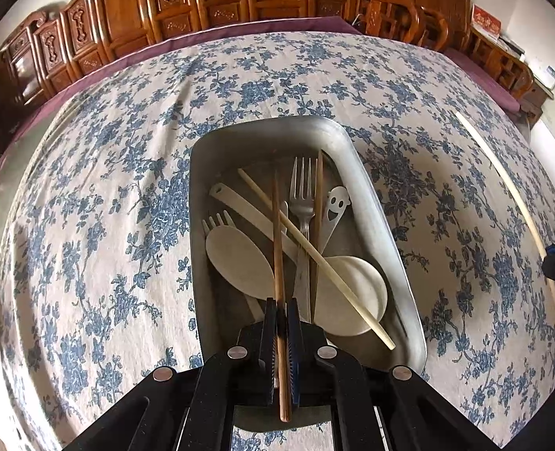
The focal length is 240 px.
deeper of the surface at [114, 147] and the metal tray near [380, 230]: the surface at [114, 147]
the surface at [367, 235] z-depth: 7 inches
the surface at [134, 250] distance to camera: 8 inches
